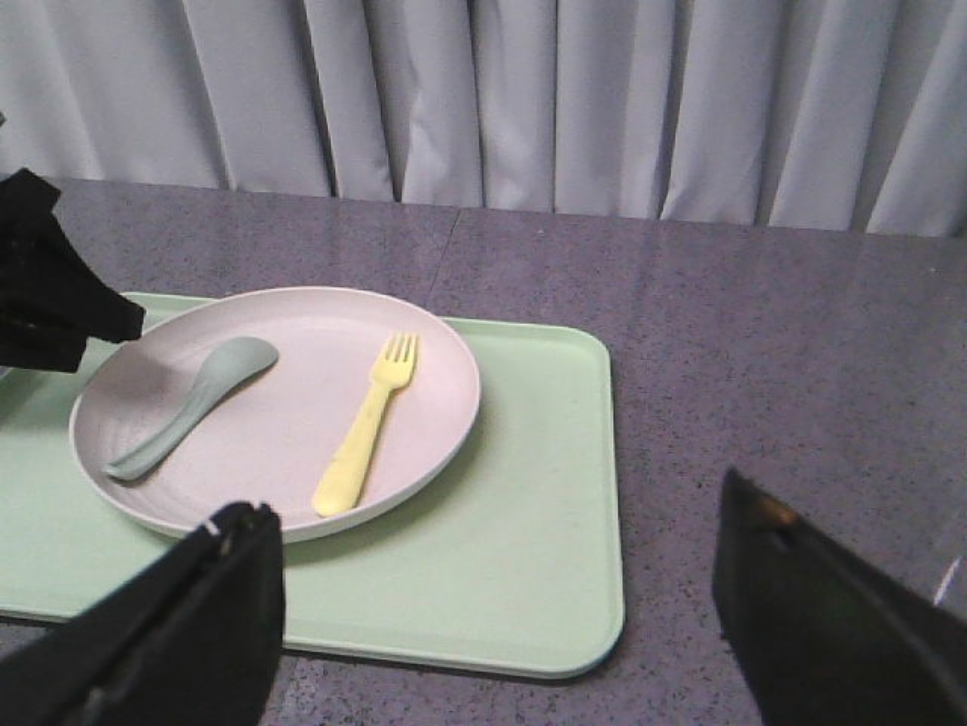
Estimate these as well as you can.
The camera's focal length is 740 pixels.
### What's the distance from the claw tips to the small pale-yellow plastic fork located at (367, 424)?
~0.33 m

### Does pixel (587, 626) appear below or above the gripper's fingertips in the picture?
below

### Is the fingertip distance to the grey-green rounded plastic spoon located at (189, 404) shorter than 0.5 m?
yes

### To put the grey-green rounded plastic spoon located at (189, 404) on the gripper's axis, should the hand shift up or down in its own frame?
down

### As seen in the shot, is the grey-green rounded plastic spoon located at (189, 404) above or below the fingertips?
above

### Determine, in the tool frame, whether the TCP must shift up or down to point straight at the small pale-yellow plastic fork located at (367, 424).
down

